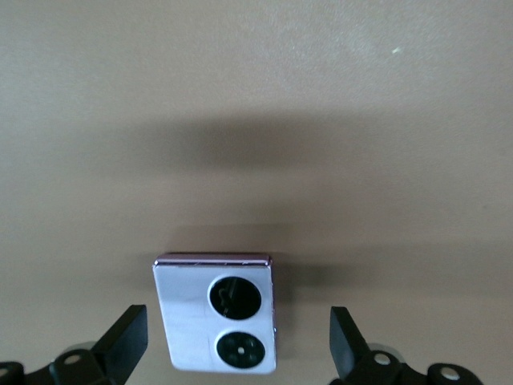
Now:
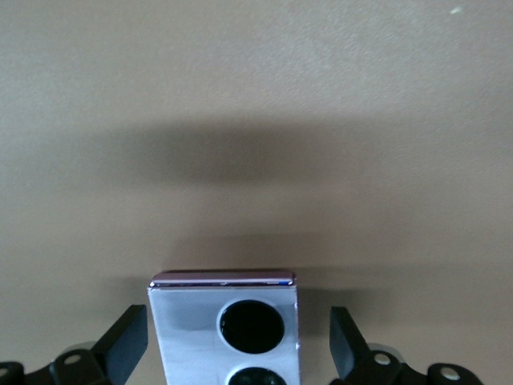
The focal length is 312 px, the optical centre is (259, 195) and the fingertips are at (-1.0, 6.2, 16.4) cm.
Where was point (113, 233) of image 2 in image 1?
[124, 218]
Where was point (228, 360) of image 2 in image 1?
[217, 325]
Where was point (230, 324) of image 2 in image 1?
[218, 296]
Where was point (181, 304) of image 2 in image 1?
[179, 278]
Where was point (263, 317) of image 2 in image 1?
[244, 290]
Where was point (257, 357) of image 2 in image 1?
[240, 323]
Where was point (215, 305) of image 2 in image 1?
[206, 280]
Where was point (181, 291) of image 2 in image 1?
[179, 268]
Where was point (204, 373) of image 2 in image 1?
[198, 335]
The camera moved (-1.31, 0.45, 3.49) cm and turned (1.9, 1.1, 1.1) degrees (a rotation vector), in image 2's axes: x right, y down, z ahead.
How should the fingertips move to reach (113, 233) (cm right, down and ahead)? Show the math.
Same point in image 1: (124, 218)
Lens distortion: small
With the camera's turn undone = (124, 218) rotated by (-1.9, -1.1, -1.1) degrees = (117, 231)
Shift in x = 117 - 113 = 4 px, too small to triangulate
Depth by eye ≈ 16.1 cm
Right of the camera = (x - centre x) · depth / focal length = (113 - 259) · 16.1 / 312 = -7.5 cm
Down from the camera = (y - centre y) · depth / focal length = (233 - 195) · 16.1 / 312 = 2.0 cm
From the fingertips = (right, down, depth) - fingertips = (-7.5, 2.0, 16.1) - (-1.0, 6.2, 16.4) = (-6.5, -4.2, -0.3) cm
If I closed now, would that point be between the fingertips? no
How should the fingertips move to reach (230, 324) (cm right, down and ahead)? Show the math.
Same point in image 1: (218, 296)
Lens distortion: small
With the camera's turn undone = (218, 296) rotated by (-1.9, -1.1, -1.1) degrees = (213, 309)
Shift in x = 213 - 230 = -17 px
Pixels from centre = 213 - 259 = -46 px
Depth = (focal length · move right - pixels from centre · move ahead) / shift = (312 · (-1.31) - (-46) · 3.49) / (-17) = (-408.72 - (-160.54)) / (-17) = -248.18 / (-17) = 14.6 cm
Right of the camera = (x - centre x) · depth / focal length = (230 - 259) · 14.6 / 312 = -1.4 cm
Down from the camera = (y - centre y) · depth / focal length = (324 - 195) · 14.6 / 312 = 6.0 cm
From the fingertips = (right, down, depth) - fingertips = (-1.4, 6.0, 14.6) - (-1.0, 6.2, 16.4) = (-0.4, -0.2, -1.8) cm
If I closed now, would that point be between the fingertips? yes
